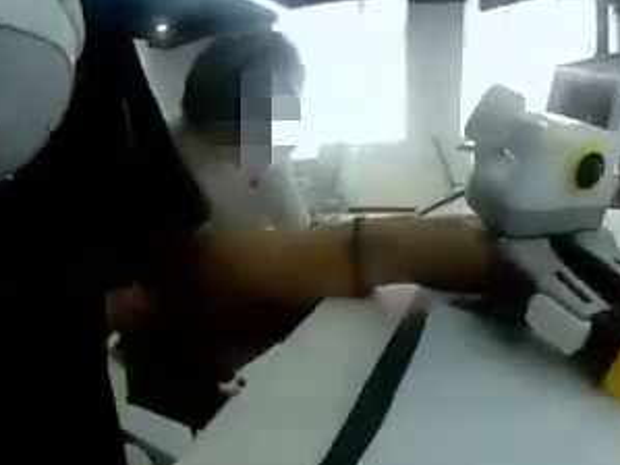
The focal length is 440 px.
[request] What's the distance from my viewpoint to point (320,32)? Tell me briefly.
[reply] Looks like 4.64 metres.
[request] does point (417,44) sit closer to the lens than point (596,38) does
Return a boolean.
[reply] false
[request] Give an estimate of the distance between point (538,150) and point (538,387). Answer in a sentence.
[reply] I get 0.12 metres.
